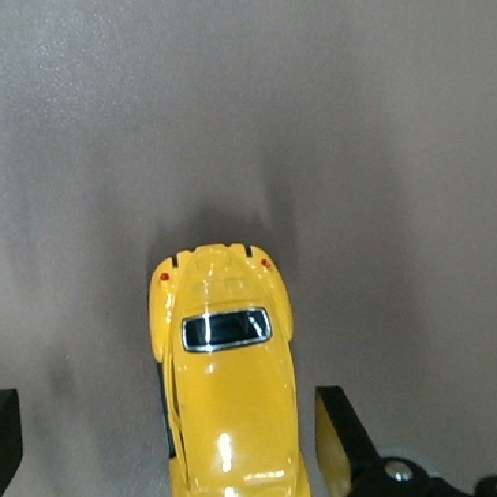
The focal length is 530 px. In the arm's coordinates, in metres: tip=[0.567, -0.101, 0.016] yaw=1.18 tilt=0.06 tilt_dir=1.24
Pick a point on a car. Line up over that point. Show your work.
Car: at (220, 309)
Where the gripper would land: (169, 394)
Gap right in the image ≈ 0.017 m
Gap up in the image ≈ 0.027 m
Image right, in the arm's axes = (cos(yaw), sin(yaw)) = (cos(1.18), sin(1.18)) = (0.381, 0.925)
Image up, in the arm's axes = (-sin(yaw), cos(yaw)) = (-0.925, 0.381)
Move = gap right × image right + gap up × image up = 0.017 × (0.381, 0.925) + 0.027 × (-0.925, 0.381) = (-0.018, 0.026) m
Goal = tip + move = (0.567, -0.101) + (-0.018, 0.026) = (0.549, -0.075) m
Distance to move = √((-0.018)² + 0.026²) = 0.032 m
Lined up before the move (within 0.02 m)? 0.032 ≥ 0.02, so no
